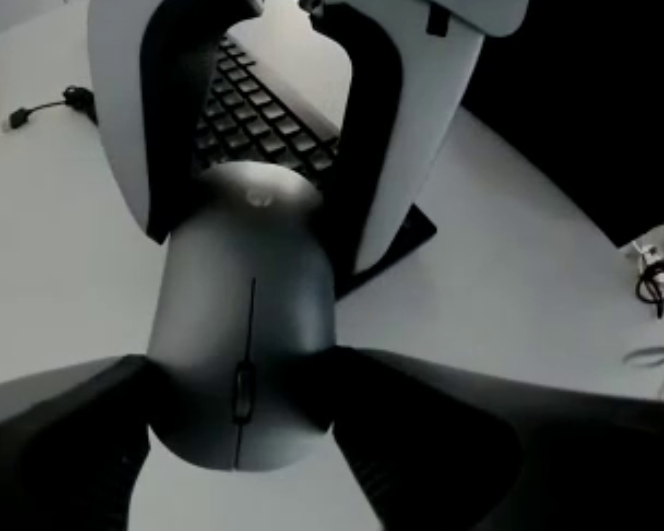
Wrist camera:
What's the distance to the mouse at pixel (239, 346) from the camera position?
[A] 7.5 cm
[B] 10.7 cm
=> [A] 7.5 cm
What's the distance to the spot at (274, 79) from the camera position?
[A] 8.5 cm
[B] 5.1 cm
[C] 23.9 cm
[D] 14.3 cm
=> [C] 23.9 cm
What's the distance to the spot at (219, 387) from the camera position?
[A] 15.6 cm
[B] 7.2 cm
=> [B] 7.2 cm
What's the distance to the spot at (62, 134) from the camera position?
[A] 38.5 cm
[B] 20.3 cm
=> [B] 20.3 cm
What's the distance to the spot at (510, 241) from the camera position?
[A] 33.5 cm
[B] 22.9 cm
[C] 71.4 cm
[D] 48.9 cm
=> [B] 22.9 cm
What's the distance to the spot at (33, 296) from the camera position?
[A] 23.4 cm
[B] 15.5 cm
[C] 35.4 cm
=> [B] 15.5 cm
